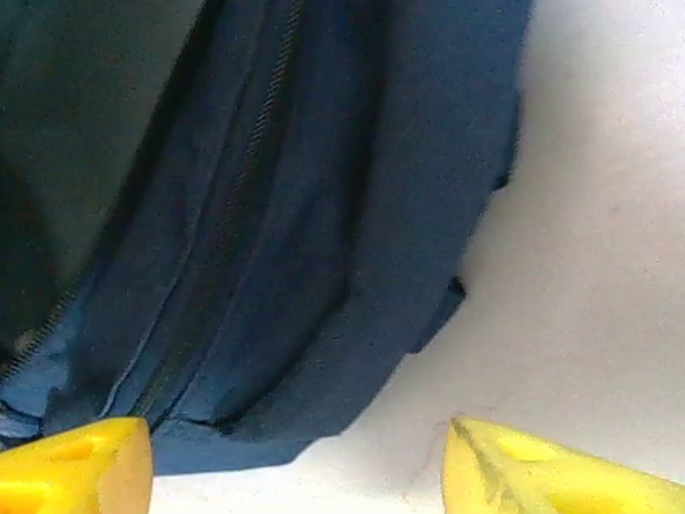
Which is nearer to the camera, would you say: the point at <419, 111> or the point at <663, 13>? The point at <419, 111>.
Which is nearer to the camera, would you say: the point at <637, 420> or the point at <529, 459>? The point at <529, 459>.
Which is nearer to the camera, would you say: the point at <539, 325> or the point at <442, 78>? The point at <442, 78>.
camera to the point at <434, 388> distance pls About 21.7 centimeters.
